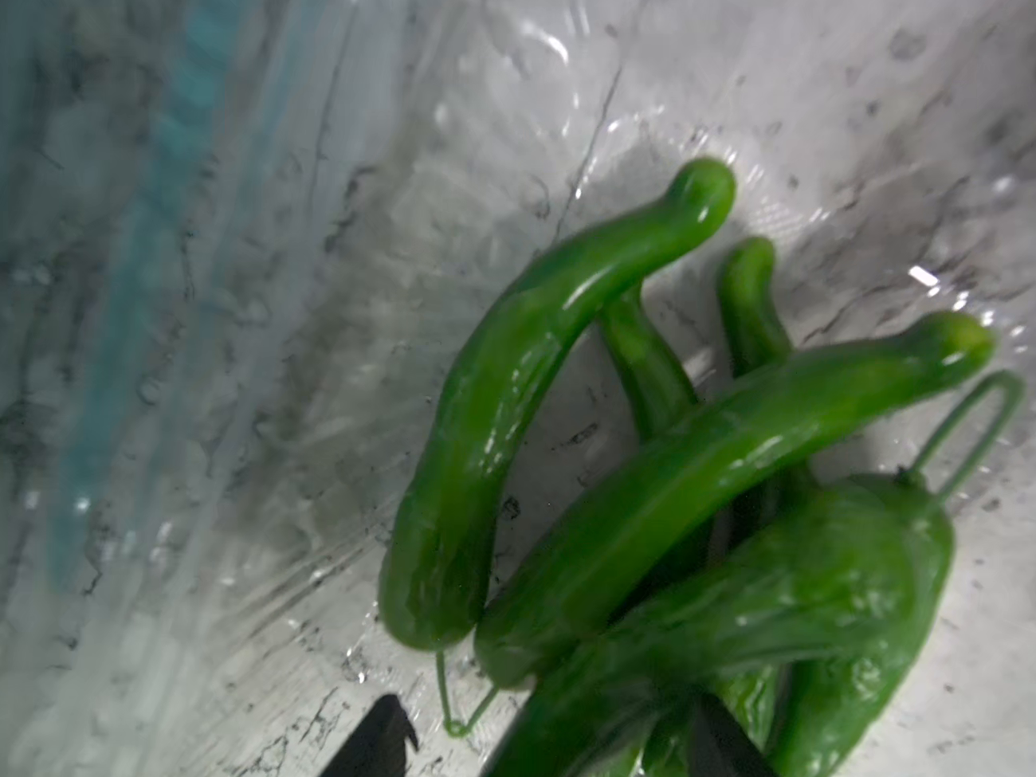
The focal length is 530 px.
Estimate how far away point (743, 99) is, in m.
0.090
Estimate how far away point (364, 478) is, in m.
0.115
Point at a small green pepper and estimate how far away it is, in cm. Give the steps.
Pixel: (435, 573)
Opposite edges: (384, 623), (639, 210)
Apparent span = √((639 - 384)² + (623 - 210)²) = 485 px
Real span ≈ 8.3 cm
Distance = focal length × real span / apparent span = 530 × 8.3 / 485 = 9.1 cm
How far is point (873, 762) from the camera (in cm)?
11.8
